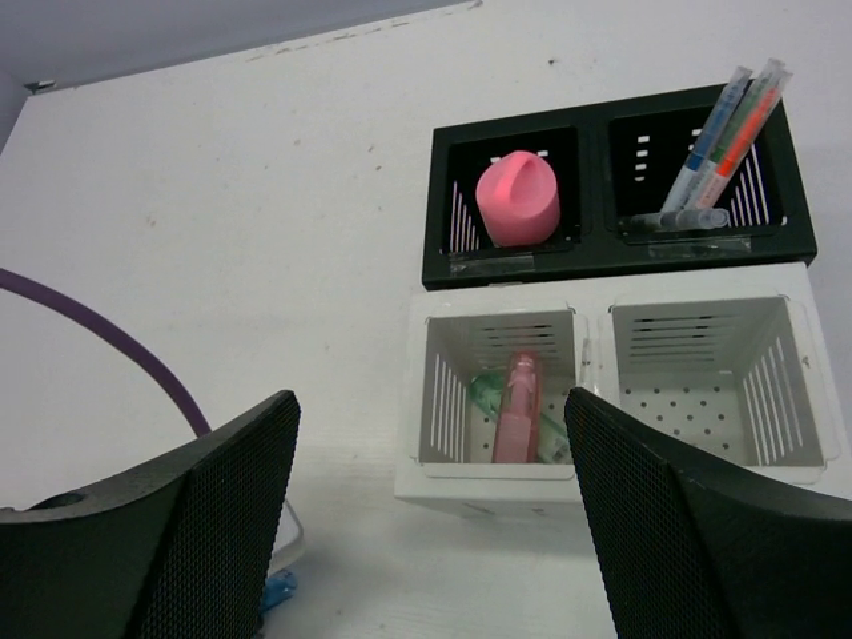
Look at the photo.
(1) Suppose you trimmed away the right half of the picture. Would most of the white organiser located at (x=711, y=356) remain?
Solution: no
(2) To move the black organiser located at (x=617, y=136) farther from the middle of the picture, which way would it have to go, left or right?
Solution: right
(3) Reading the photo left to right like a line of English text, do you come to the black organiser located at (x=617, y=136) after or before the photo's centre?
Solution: after
